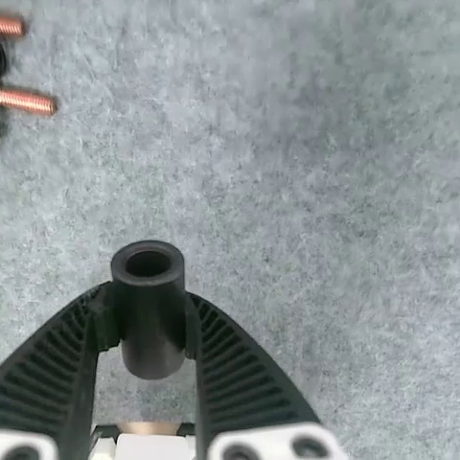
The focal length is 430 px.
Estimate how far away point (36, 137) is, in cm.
24.3
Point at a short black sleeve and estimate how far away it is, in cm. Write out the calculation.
Pixel: (148, 335)
Edge pixels: (144, 240), (162, 378)
Size in the image = √((162 − 144)² + (378 − 240)²) = 139 px
True size ≈ 4.3 cm
Depth = focal length × true size / size in the image = 430 × 4.3 / 139 = 13.3 cm
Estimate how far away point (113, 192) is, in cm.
24.9
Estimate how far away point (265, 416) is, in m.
0.084
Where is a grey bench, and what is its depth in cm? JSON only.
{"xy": [338, 144], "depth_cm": 24.4}
